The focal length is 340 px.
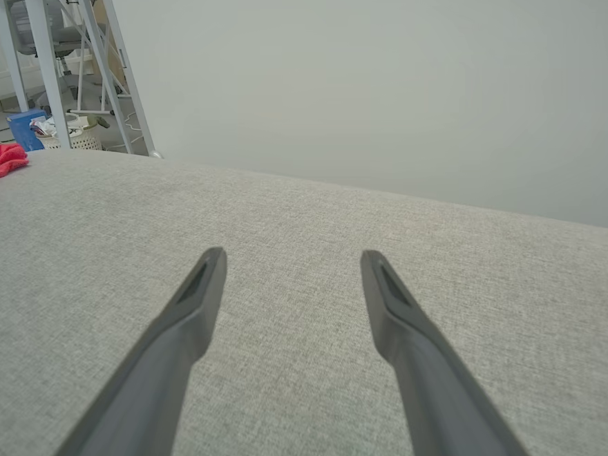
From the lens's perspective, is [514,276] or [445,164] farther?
[445,164]

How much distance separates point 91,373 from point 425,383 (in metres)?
0.15

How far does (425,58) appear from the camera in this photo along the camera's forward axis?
421 mm

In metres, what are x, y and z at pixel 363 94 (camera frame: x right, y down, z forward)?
(0.082, -0.185, 0.476)

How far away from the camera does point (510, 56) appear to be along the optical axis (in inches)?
15.05

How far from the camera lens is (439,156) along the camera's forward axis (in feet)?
1.56

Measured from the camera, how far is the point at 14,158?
15.55 inches

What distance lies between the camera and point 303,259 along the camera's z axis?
21.5cm

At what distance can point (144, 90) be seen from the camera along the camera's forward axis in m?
0.67

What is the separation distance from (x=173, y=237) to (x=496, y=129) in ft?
1.31

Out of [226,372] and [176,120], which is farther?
[176,120]

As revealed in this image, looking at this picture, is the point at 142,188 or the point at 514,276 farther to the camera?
the point at 142,188

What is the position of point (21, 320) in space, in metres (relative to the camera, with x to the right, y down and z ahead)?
(-0.157, 0.052, 0.176)

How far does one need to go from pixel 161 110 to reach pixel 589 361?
0.73 m

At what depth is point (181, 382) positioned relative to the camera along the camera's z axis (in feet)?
0.24

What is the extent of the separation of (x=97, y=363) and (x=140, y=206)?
0.16m

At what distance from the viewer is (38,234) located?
0.25 meters
